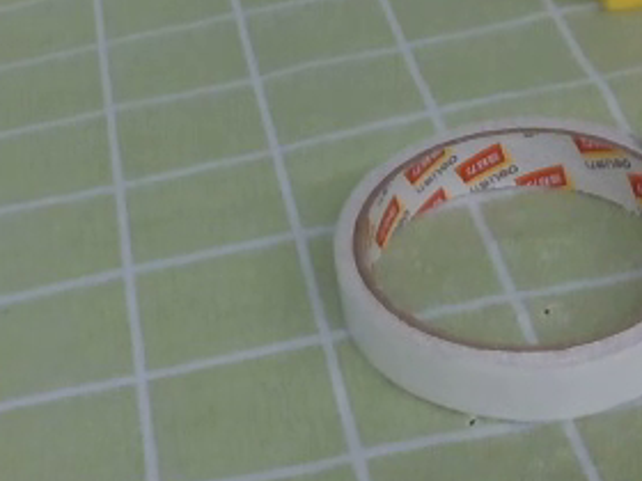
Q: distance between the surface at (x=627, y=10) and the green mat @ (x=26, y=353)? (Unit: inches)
9 in.
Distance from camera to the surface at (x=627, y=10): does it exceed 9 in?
Yes.
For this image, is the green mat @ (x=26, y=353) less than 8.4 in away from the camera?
No.
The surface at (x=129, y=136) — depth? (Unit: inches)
18 in.
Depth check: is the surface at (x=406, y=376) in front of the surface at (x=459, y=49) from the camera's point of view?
Yes.
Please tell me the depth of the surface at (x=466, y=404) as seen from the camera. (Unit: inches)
14 in.
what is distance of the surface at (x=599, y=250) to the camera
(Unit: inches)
15 in.
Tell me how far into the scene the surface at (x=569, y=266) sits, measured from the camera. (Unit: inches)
15 in.
